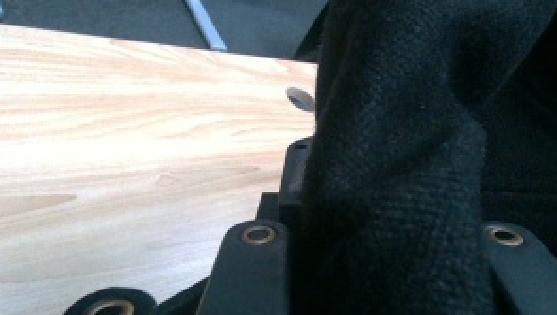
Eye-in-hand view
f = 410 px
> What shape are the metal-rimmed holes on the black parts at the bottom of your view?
They are round.
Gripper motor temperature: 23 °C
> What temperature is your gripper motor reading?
My gripper motor reads 23 °C.
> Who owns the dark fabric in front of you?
I can't tell who owns it from the picture.
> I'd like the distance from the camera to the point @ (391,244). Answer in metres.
0.062
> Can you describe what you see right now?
I see a dark, fuzzy piece of fabric close up in front of my black gripper, with a light wood-grain surface beside it and a grey floor beyond.
